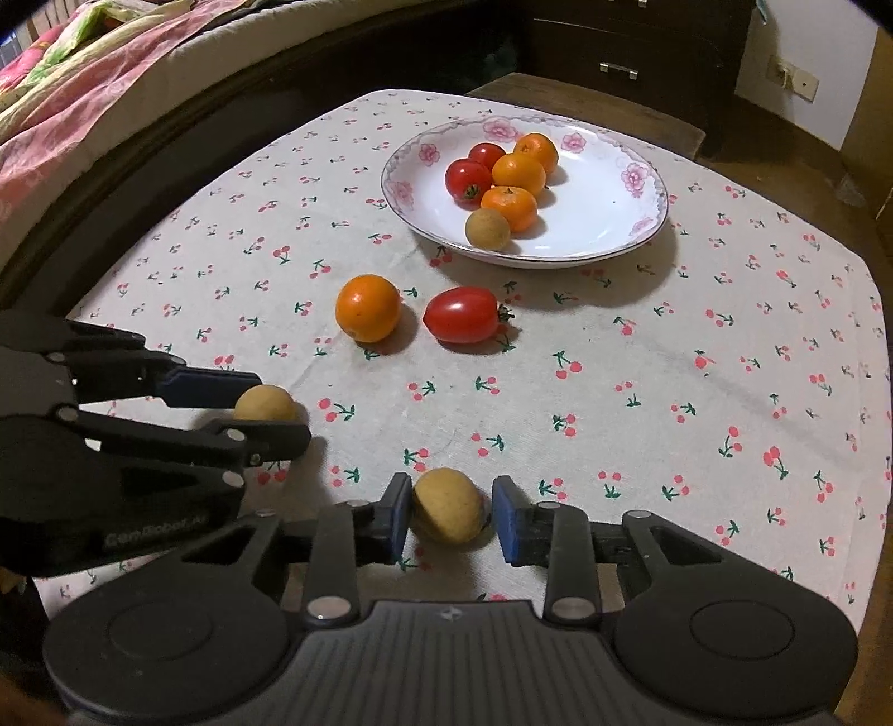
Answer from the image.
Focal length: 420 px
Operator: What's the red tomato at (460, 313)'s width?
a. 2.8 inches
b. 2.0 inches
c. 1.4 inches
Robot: c
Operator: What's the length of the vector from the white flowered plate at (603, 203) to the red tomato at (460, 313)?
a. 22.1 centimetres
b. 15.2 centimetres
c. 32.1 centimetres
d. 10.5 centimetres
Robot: b
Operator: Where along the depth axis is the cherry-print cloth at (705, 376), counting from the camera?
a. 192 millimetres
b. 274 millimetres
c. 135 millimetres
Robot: a
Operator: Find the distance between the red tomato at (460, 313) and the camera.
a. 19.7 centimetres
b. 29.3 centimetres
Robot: a
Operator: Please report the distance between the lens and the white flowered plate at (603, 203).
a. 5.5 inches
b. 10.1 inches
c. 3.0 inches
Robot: b
